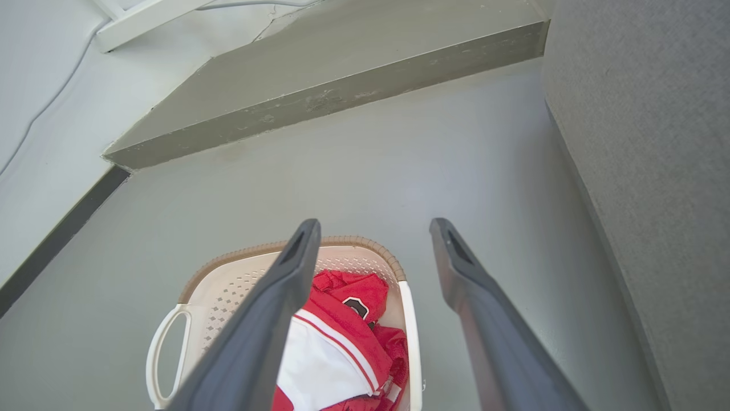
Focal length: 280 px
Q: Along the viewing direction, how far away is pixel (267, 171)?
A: Measured from the camera, pixel (267, 171) is 0.573 m away.
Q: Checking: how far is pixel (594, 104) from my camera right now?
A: Pixel (594, 104) sits 0.241 m from the camera.
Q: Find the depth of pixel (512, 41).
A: The camera's distance to pixel (512, 41) comes out to 0.469 m.
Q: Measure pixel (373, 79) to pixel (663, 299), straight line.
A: Between pixel (373, 79) and pixel (663, 299), the distance is 0.493 m.
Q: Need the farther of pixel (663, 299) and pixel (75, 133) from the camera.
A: Of the pair pixel (663, 299) and pixel (75, 133), the one farther out is pixel (75, 133).
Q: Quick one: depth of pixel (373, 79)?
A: Looking through the camera, pixel (373, 79) is about 0.525 m away.
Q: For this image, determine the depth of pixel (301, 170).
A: From the lens, pixel (301, 170) is about 0.547 m away.
